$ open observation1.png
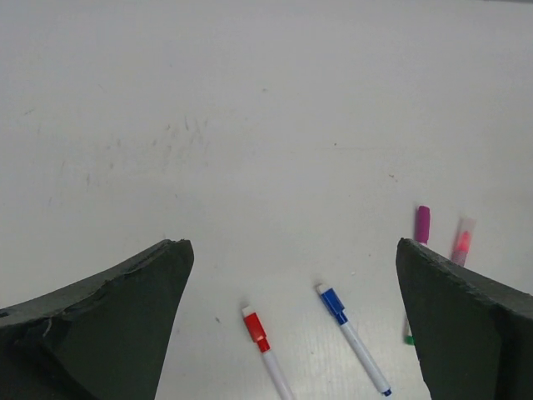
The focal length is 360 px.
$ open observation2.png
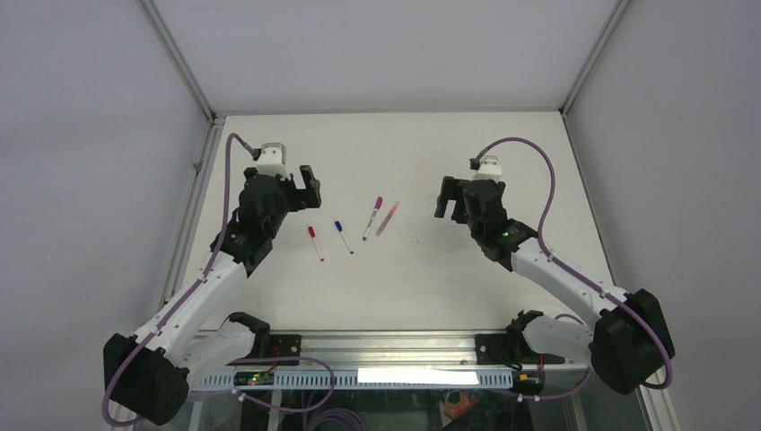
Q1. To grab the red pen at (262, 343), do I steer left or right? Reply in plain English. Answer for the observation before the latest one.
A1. Left for the red pen at (262, 343).

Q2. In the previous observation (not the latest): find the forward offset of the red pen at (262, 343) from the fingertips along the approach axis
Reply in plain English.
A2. Something like 0.024 meters.

